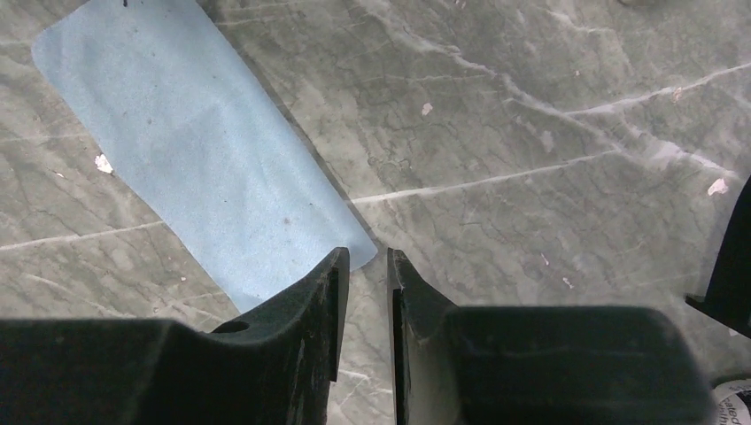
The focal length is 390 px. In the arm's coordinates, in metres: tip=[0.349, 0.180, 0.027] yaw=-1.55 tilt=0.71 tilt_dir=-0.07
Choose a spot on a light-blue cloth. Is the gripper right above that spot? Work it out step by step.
Light-blue cloth: pixel (150, 75)
Where the gripper would land: (366, 246)
Gap right in the image ~ -0.083 m
Gap up in the image ~ 0.071 m
Image right, in the arm's axes = (cos(yaw), sin(yaw)) = (cos(-1.55), sin(-1.55)) = (0.021, -1.000)
Image up, in the arm's axes = (-sin(yaw), cos(yaw)) = (1.000, 0.021)
Move = gap right * image right + gap up * image up = -0.083 * (0.021, -1.000) + 0.071 * (1.000, 0.021) = (0.069, 0.084) m
New position = tip + move = (0.349, 0.180) + (0.069, 0.084) = (0.418, 0.264) m
Distance to move = sqrt(0.069**2 + 0.084**2) = 0.109 m
Lined up (within 0.02 m)? 0.109 >= 0.02, so no
